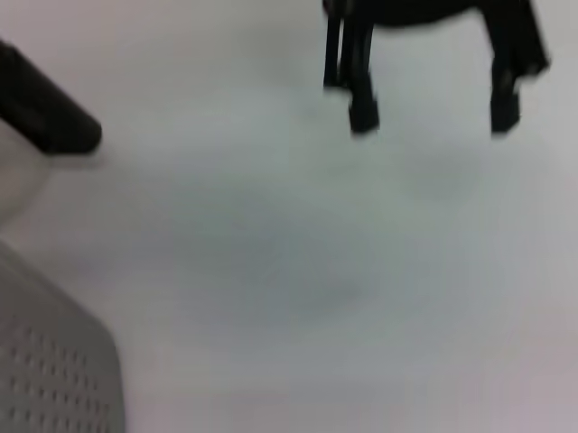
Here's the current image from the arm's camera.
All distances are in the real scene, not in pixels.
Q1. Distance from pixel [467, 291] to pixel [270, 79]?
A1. Approximately 21.0 cm

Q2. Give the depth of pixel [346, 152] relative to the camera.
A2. Approximately 37.0 cm

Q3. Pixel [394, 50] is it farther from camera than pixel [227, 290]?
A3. Yes

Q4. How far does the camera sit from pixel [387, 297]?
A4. Approximately 31.7 cm

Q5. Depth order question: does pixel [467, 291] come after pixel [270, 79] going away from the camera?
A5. No

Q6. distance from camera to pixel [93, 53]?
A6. Approximately 44.6 cm

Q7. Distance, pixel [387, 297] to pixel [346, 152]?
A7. Approximately 10.6 cm

